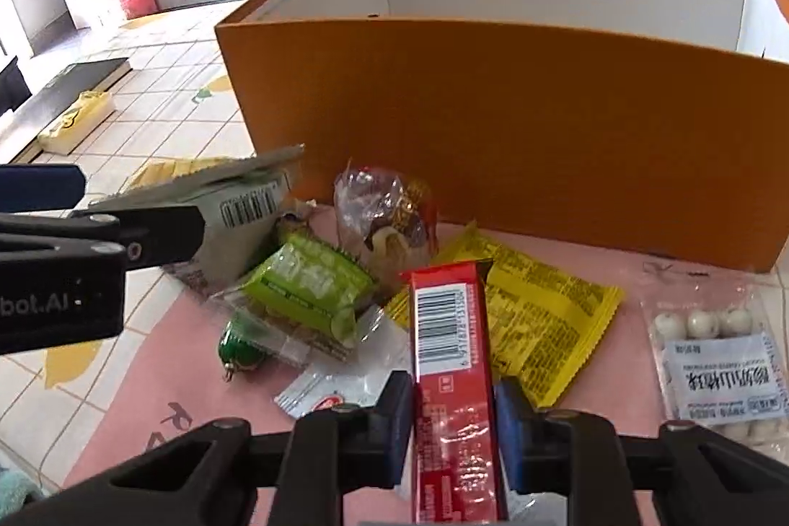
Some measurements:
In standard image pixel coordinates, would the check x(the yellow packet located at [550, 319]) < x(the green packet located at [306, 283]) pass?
no
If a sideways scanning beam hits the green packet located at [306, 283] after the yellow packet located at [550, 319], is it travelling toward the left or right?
left
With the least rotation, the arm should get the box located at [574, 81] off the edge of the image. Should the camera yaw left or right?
left
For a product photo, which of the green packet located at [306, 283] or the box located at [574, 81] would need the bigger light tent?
the box
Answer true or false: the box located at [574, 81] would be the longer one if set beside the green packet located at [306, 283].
true
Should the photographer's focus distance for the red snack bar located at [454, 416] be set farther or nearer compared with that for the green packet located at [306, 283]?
nearer
